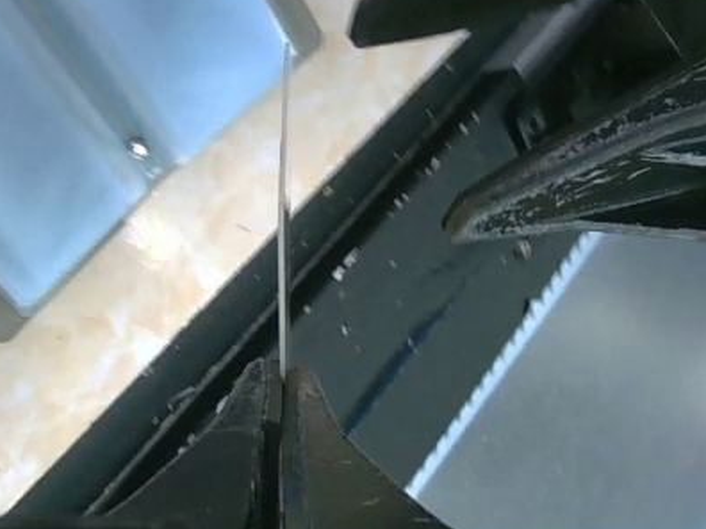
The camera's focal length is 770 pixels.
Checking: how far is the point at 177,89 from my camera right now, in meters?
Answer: 0.253 meters.
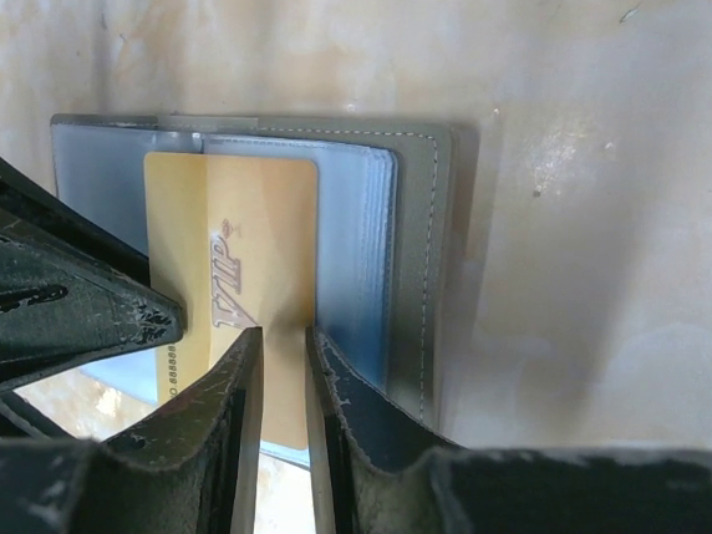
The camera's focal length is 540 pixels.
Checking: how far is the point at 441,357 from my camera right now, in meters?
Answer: 0.139 meters.
